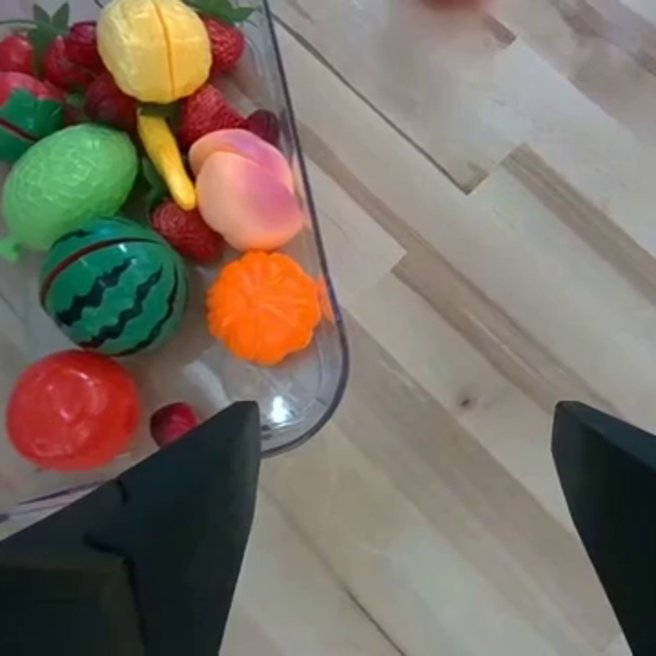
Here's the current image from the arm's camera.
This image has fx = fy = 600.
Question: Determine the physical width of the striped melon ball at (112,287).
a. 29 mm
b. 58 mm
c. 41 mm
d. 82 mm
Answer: b

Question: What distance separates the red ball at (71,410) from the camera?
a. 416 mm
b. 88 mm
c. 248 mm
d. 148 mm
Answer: c

